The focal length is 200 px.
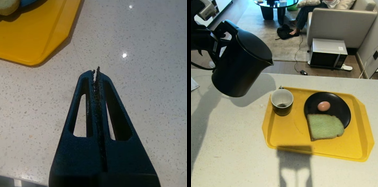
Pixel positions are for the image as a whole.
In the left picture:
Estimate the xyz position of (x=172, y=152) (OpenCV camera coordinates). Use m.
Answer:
(0.119, 0.089, 0.315)

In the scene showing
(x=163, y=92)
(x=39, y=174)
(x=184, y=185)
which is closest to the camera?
(x=39, y=174)

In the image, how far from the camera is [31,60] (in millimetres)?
320

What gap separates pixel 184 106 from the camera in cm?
34.5

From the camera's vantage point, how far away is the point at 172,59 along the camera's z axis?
14.62 inches

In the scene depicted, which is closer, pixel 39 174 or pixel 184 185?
pixel 39 174

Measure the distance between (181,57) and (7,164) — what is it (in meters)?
0.341

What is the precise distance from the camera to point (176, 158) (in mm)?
313

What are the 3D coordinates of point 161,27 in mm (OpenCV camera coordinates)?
(129, -127, 394)

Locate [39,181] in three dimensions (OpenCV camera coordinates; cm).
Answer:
(-7.3, 11.9, 26.8)

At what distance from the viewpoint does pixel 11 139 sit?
279 millimetres

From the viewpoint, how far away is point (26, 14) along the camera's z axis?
0.369m

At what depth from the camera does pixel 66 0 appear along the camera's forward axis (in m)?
0.386

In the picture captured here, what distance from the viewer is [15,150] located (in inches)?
10.84

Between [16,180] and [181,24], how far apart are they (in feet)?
1.312

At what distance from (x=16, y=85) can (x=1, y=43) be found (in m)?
0.090

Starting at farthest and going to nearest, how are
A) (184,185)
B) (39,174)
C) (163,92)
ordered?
1. (163,92)
2. (184,185)
3. (39,174)

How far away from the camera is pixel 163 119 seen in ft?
1.080

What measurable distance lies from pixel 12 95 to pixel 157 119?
9.09 inches

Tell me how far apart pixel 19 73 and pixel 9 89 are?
3.1cm

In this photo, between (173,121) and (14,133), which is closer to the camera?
(14,133)

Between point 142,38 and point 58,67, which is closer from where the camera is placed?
point 58,67

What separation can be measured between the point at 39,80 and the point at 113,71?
123mm
